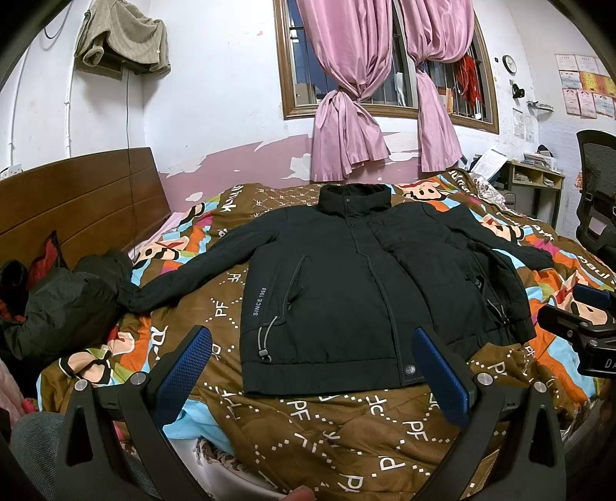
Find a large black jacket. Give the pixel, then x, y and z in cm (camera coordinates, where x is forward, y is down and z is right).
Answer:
[339,293], at (34.8, 5.0, 4.4)

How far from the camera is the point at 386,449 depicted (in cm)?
19.3

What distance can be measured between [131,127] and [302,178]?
1.125 meters

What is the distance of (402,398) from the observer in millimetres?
257

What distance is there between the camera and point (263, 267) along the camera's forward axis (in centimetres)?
43.1

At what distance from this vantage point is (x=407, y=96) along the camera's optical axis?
4.105 feet

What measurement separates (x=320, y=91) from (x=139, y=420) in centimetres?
161.4

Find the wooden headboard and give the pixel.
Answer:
(85, 200)

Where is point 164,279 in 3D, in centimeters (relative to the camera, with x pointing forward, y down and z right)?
(52.5, 5.1, -37.3)

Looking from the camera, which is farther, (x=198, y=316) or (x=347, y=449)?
(x=198, y=316)

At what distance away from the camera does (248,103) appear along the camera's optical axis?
114.8 cm

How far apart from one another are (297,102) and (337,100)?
0.820ft

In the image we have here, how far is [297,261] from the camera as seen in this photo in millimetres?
442

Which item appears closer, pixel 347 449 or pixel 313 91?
pixel 347 449

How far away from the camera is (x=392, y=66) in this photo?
1.155m

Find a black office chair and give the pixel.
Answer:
(597,200)

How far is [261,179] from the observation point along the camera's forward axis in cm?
136.7

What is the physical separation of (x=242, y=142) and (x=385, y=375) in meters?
1.391

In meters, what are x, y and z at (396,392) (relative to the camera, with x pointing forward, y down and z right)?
(0.263, 0.176, 0.115)
